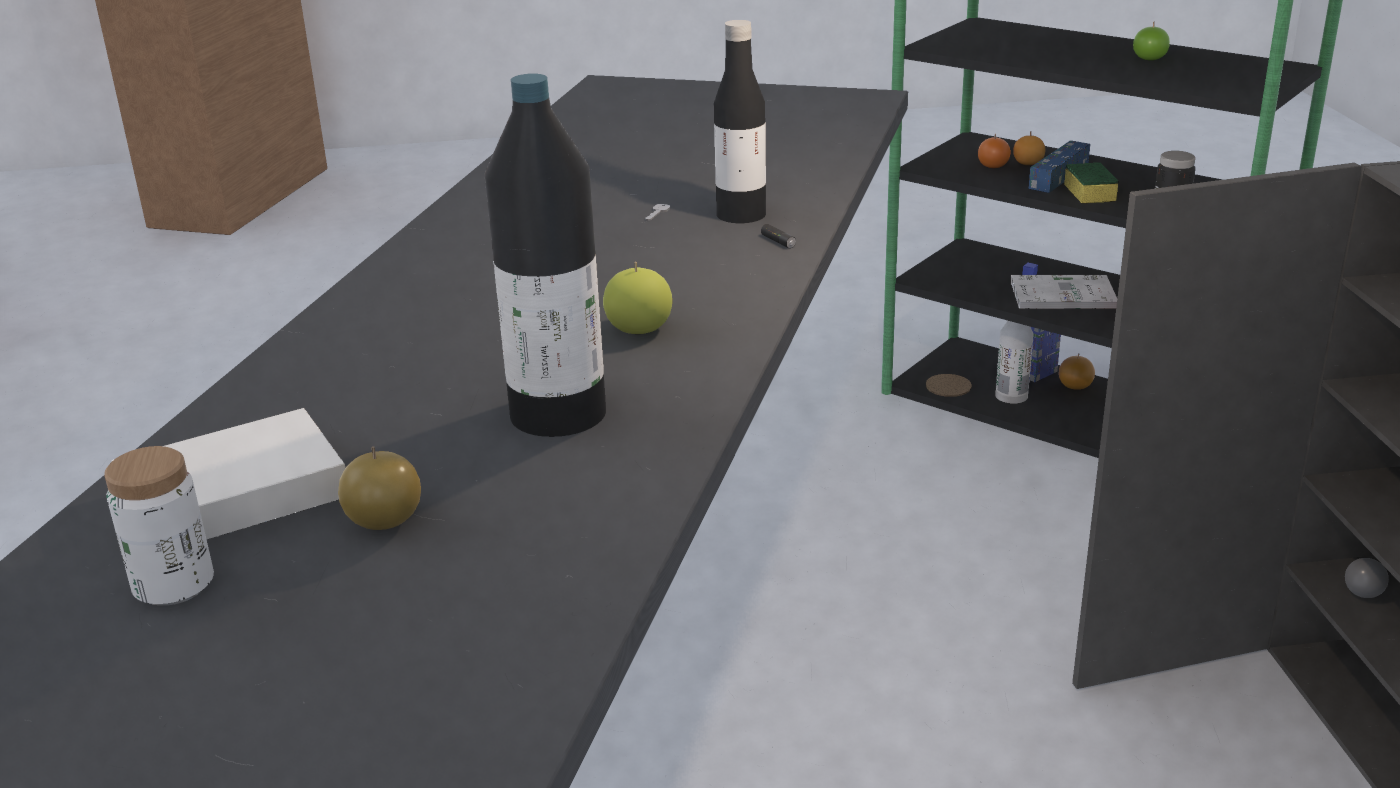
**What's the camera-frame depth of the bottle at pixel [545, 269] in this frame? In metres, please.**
1.21

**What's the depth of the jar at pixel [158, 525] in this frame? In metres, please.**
1.04

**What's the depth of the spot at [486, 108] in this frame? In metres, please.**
4.49

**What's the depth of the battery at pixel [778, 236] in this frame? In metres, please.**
1.65

